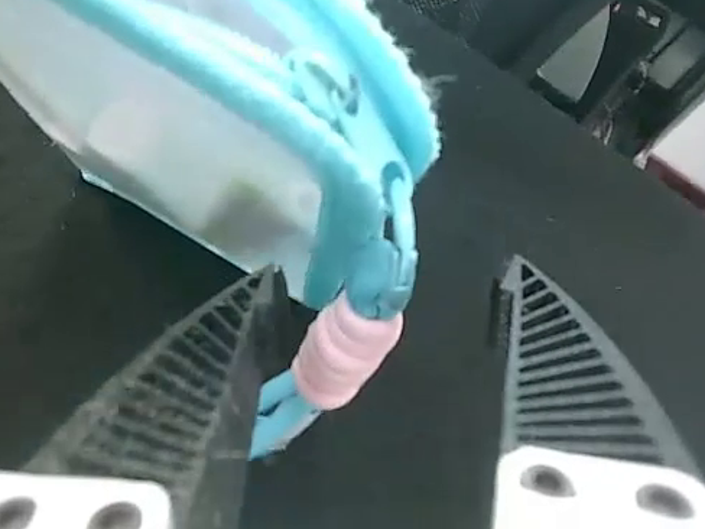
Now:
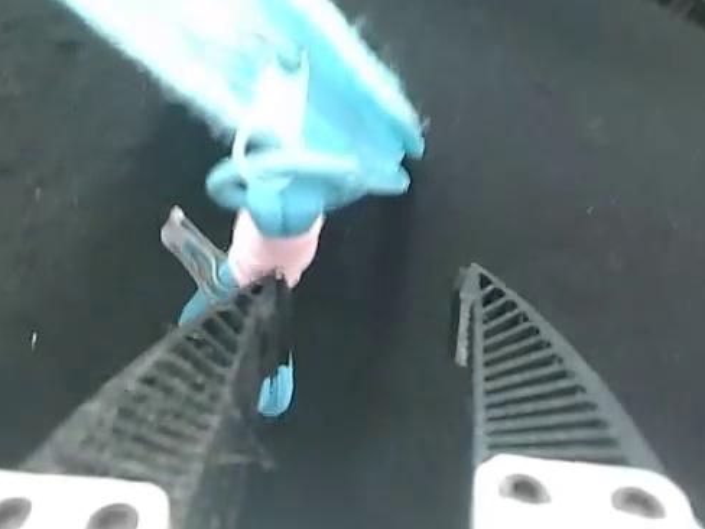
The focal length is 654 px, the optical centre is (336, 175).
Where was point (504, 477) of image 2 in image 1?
on the gripper
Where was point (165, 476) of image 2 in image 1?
on the gripper
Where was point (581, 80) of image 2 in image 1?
[517, 207]
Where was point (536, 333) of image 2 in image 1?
on the gripper
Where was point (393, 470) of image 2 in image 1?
out of view
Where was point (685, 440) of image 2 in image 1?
out of view
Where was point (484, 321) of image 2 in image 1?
on the gripper
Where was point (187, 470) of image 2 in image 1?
on the gripper
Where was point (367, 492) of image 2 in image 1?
out of view
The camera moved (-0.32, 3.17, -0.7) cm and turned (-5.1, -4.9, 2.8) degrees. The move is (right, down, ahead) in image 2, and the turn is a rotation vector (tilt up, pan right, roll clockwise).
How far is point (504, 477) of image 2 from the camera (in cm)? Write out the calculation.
Match in image 1: it moves with the camera, so can't triangulate
Depth: about 7.9 cm
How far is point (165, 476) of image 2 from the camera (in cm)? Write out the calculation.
Match in image 1: it moves with the camera, so can't triangulate
Depth: about 8.1 cm
